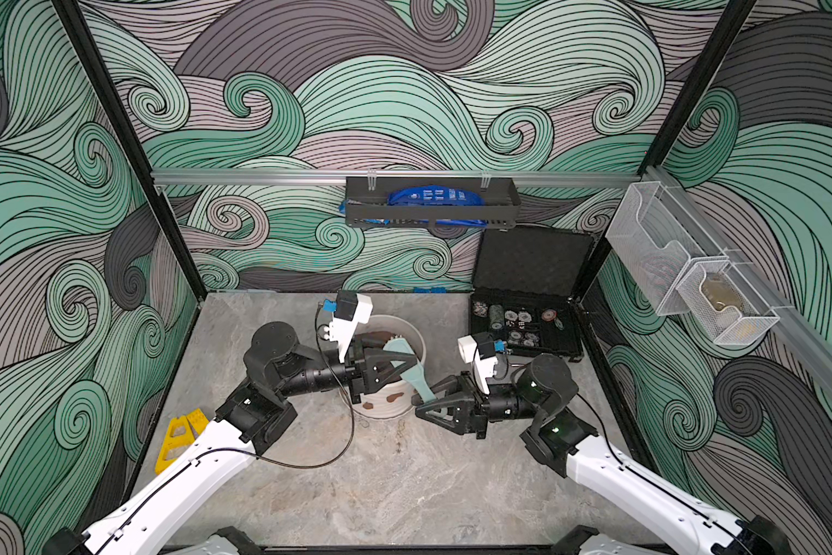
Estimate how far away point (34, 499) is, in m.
0.657
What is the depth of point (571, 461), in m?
0.547
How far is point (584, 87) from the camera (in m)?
0.845
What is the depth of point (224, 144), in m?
0.934
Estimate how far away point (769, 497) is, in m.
0.683
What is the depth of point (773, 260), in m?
0.671
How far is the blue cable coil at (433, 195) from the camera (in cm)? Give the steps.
Actual size ≈ 22.5 cm
Endpoints: (386, 195), (480, 195)
Size in pixels = 480 - 386 = 94 px
Focal length ≈ 400 px
Depth = focal length · actual size / size in pixels = 400 · 22.5 / 94 = 95.7 cm
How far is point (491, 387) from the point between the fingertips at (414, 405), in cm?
12.0
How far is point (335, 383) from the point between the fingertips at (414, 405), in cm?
13.8
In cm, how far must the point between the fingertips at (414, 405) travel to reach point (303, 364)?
19.1
